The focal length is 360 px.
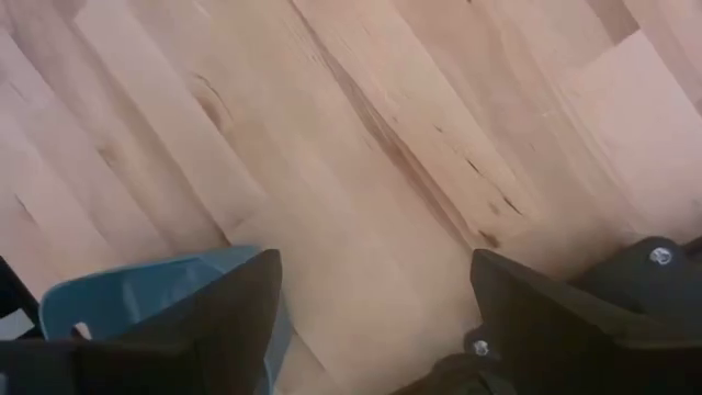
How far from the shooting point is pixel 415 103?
0.218 metres

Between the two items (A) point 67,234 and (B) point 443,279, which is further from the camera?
(A) point 67,234

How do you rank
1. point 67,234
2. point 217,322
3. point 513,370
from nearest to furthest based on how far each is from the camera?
point 217,322 → point 513,370 → point 67,234

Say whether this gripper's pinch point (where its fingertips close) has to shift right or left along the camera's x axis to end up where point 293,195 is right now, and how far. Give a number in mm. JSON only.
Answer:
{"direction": "left", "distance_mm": 48}

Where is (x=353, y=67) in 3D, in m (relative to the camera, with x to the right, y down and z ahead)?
(0.003, -0.082, 0.220)

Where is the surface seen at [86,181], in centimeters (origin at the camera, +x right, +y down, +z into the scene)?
(-20.5, -1.4, 27.5)

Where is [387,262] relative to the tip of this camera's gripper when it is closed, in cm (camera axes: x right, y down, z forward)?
(1.6, 2.4, 13.1)

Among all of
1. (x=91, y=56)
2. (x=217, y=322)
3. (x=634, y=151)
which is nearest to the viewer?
(x=217, y=322)

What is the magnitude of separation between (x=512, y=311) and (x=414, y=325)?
6.74 inches

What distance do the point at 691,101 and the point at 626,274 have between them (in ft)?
0.334

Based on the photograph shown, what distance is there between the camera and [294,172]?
0.240 meters

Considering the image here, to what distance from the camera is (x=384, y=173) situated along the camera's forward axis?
0.229 metres

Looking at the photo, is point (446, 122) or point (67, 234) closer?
point (446, 122)

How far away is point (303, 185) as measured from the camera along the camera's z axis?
24.1 cm

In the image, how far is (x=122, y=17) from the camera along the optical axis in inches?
9.57

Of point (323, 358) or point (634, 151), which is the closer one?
point (634, 151)

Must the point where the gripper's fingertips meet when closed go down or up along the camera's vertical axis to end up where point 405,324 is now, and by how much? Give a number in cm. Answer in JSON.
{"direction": "down", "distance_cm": 6.8}

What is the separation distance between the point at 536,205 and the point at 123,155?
0.290 meters

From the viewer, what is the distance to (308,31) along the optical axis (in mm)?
221

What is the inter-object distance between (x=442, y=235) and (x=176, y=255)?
198 millimetres

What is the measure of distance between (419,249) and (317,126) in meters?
0.105

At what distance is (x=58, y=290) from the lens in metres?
0.234

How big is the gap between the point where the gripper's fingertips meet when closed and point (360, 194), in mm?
127

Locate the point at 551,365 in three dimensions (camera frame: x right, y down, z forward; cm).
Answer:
(4.2, 3.4, 7.2)

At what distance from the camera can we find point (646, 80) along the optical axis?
7.69 inches

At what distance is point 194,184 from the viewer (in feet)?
0.843

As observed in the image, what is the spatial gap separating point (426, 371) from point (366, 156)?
0.156m
